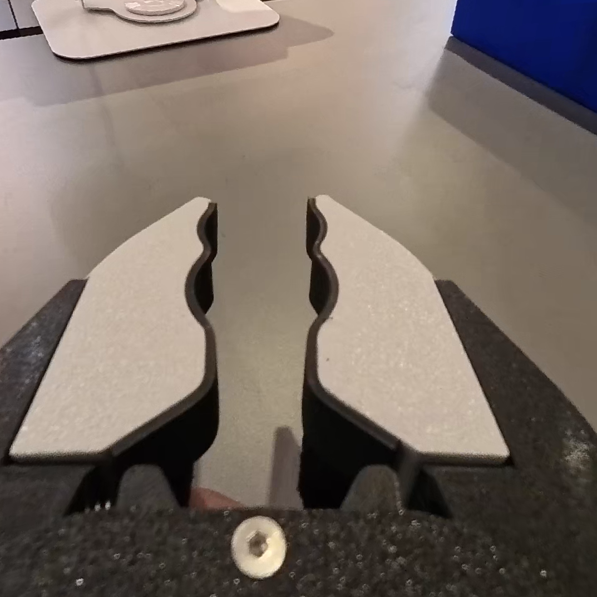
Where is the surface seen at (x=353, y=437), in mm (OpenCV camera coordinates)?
(8, 20, 72)

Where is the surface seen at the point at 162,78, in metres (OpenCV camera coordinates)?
(-0.114, -0.185, 0.342)

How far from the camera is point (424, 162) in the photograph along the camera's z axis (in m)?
0.30

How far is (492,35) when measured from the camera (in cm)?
39.6

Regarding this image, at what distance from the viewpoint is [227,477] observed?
6.86 inches

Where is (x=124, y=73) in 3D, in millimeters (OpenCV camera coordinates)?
(-146, -190, 341)

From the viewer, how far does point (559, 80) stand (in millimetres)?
369

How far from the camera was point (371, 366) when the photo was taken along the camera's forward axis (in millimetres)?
78

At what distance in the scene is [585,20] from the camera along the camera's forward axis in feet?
1.07

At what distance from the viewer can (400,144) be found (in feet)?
1.02

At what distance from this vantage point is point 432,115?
0.34 meters

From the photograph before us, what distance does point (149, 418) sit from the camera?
0.224 feet
